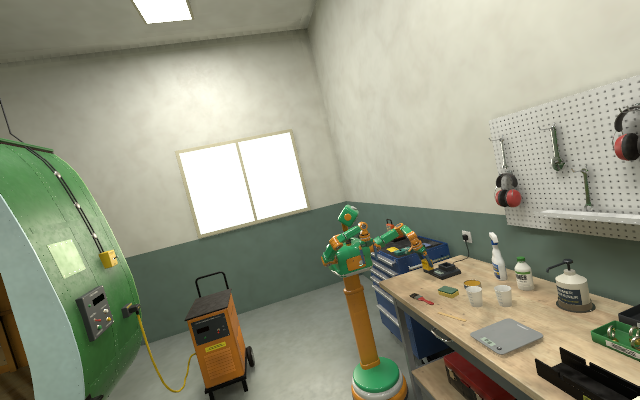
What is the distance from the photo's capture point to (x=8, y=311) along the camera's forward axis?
2.283 m

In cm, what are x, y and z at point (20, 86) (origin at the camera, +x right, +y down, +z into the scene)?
(-378.3, -143.4, 365.5)

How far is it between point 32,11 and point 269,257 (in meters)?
3.806

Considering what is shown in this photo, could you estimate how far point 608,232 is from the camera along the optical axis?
1.222 metres

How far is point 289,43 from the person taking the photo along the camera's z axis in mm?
4412

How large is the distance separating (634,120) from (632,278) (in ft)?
2.131

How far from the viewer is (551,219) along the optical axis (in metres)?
1.446

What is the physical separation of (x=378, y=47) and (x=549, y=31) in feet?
5.221

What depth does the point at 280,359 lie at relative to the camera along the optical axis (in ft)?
9.733

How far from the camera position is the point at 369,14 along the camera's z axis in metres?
2.660

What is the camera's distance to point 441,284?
1811mm

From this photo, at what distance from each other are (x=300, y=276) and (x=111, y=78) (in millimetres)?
3826

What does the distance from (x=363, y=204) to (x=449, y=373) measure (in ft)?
7.826

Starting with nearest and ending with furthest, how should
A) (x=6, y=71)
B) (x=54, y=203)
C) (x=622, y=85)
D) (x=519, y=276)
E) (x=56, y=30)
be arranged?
(x=622, y=85)
(x=519, y=276)
(x=54, y=203)
(x=56, y=30)
(x=6, y=71)

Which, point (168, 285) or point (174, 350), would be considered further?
point (168, 285)

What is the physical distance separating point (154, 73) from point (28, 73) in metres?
1.455

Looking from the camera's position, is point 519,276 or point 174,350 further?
point 174,350

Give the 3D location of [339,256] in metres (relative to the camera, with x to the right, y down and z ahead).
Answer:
(0.133, 0.384, 1.967)

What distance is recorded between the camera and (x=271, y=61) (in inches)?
171.55

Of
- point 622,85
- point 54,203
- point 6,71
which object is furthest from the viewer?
point 6,71

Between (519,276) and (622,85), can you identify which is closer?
(622,85)

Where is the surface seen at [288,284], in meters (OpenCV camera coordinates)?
(-0.489, 1.313, 4.495)

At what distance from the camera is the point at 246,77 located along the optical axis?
4.280 metres
